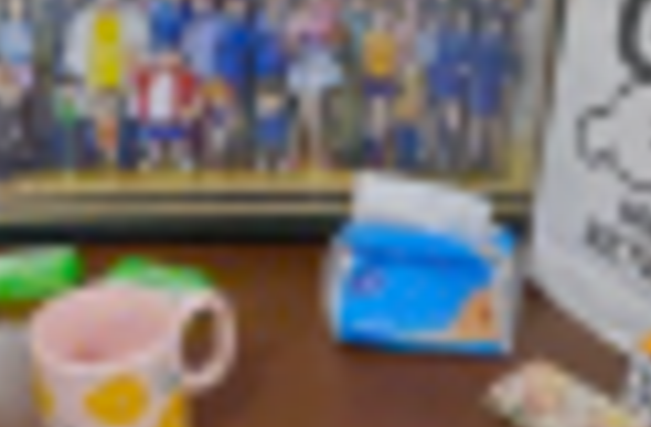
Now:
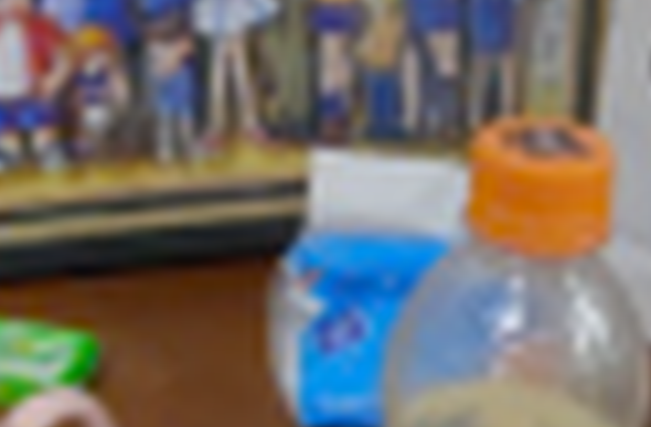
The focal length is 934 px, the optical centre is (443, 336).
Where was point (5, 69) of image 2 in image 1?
[159, 101]
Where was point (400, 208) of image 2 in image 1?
[409, 210]
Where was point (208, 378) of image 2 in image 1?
[280, 311]
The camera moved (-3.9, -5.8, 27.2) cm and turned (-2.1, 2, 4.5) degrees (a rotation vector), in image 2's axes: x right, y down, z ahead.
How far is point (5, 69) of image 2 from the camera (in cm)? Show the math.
In image 1: (159, 101)
Lens distortion: too large to triangulate
Depth by eye ≈ 47.3 cm
